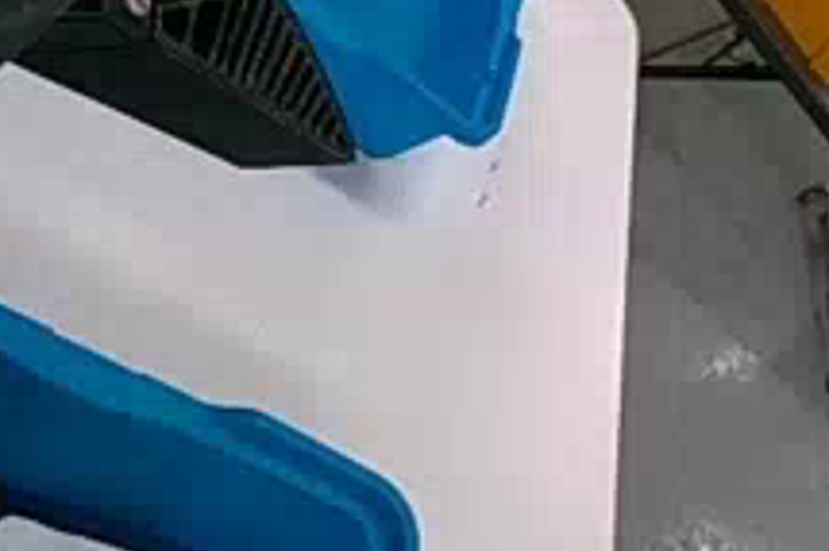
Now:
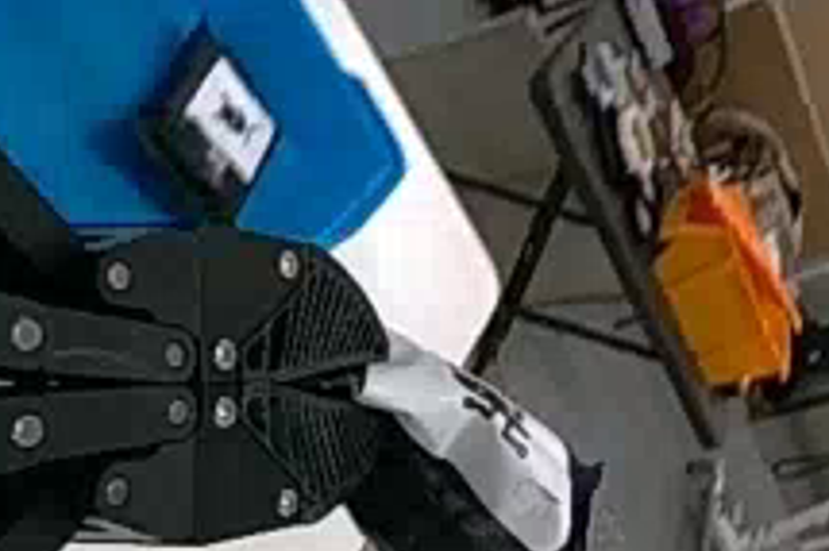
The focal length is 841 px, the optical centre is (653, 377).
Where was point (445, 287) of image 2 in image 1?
[593, 27]
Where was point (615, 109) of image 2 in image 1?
out of view
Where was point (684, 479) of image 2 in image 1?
[800, 213]
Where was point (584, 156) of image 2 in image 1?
out of view
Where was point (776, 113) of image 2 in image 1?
out of view
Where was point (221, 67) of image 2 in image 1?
out of view
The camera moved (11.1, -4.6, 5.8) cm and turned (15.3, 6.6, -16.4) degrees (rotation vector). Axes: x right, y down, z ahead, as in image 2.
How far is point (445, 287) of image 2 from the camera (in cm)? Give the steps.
Same point in image 1: (593, 27)
Lens distortion: small
Corrected for the turn = (593, 27) rotated by (-15.3, -6.6, 16.4) degrees = (568, 249)
Shift in x = 568 − 445 = 123 px
Pixels from centre = 568 − 653 = -85 px
Depth = (focal length × move right − pixels from centre × move ahead) / shift = (841 × 11.1 − (-85) × 5.8) / 123 = (9335.1 − (-493)) / 123 = 9828.1 / 123 = 79.9 cm
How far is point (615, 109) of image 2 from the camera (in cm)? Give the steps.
Same point in image 1: out of view, so can't triangulate
Estimated depth ≈ 135.8 cm
